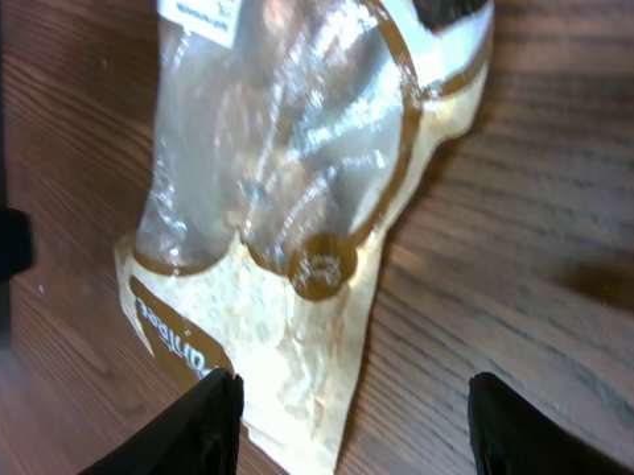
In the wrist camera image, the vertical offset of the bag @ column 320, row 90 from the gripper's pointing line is 58 mm up.
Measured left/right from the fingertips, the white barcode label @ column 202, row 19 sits 53 mm to the left.
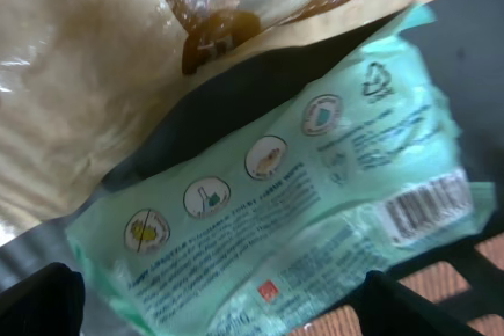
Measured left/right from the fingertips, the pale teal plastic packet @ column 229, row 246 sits 5 mm to the right.
